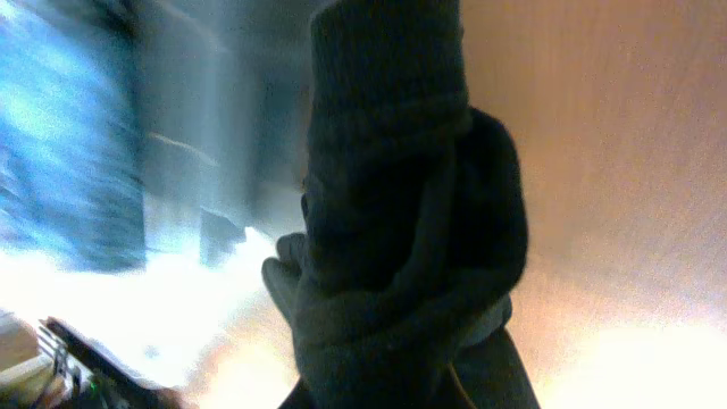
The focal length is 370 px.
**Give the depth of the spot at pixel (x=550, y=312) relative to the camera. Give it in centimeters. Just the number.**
22.6

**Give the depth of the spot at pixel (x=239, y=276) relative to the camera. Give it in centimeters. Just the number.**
35.1

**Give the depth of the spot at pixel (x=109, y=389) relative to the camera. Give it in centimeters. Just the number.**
48.1

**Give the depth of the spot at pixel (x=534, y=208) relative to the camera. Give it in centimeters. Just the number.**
22.2

